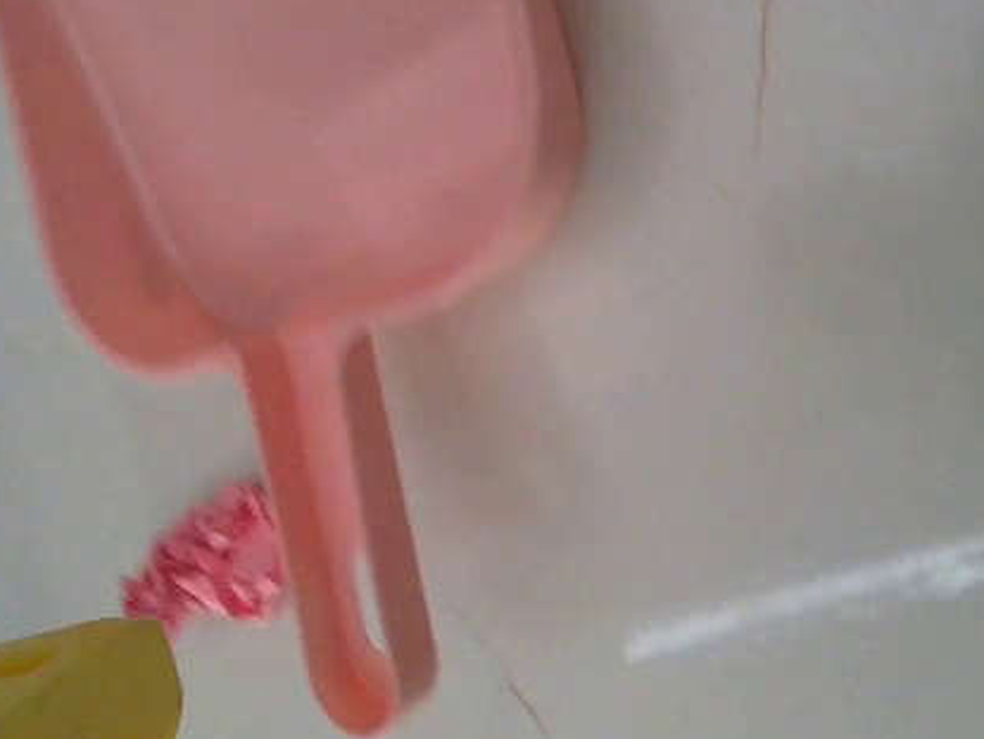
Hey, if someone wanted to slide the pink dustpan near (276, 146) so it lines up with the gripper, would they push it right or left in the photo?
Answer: Right.
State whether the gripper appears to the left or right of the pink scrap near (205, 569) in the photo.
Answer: Right.
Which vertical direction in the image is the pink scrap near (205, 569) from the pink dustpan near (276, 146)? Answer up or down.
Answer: Down.
